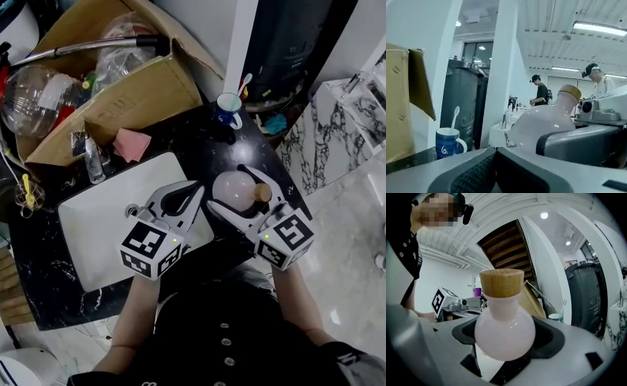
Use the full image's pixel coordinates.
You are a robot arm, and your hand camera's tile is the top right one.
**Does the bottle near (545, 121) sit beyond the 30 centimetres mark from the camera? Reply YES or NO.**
NO.

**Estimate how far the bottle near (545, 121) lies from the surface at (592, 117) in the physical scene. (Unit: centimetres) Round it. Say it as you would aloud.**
Eight centimetres.

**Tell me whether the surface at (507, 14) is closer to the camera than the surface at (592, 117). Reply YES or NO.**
NO.

